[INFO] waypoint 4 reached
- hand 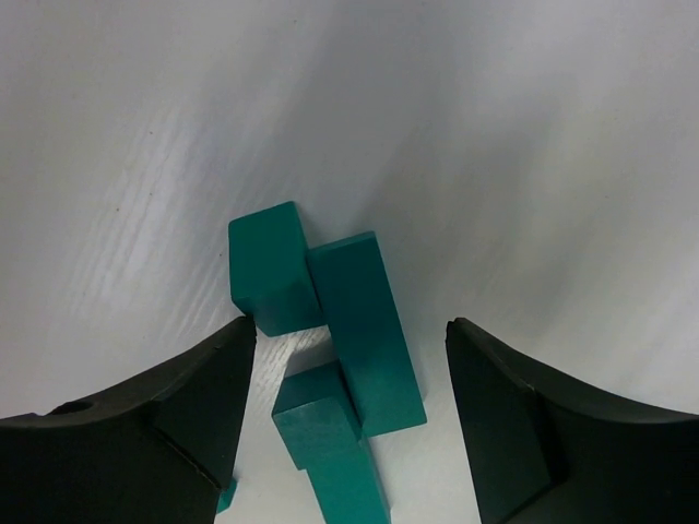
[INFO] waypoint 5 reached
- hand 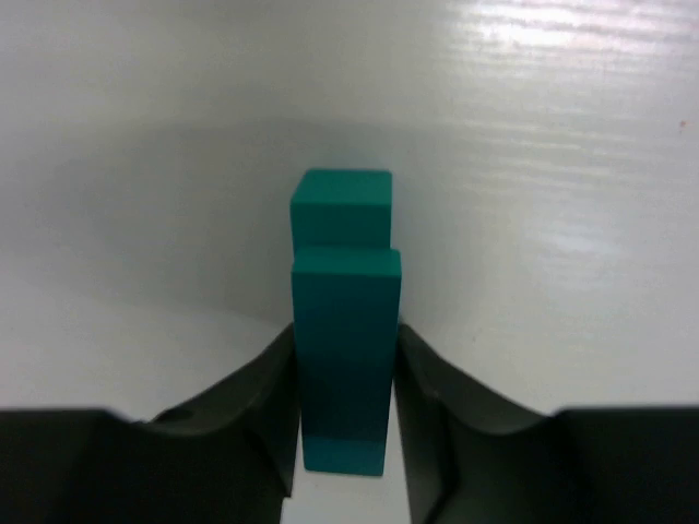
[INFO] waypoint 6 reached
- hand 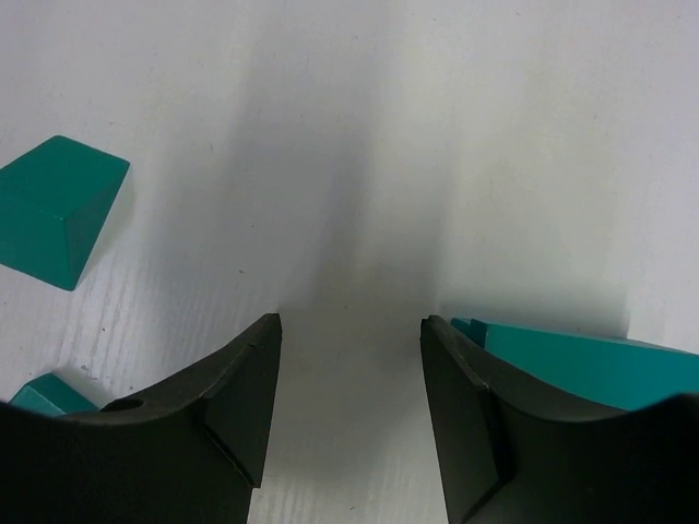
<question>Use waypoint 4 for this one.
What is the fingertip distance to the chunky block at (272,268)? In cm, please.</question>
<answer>3.4</answer>
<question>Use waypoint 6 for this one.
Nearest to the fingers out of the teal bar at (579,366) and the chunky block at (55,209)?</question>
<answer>teal bar</answer>
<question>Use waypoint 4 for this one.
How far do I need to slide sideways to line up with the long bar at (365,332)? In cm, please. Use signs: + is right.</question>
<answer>+0.6</answer>
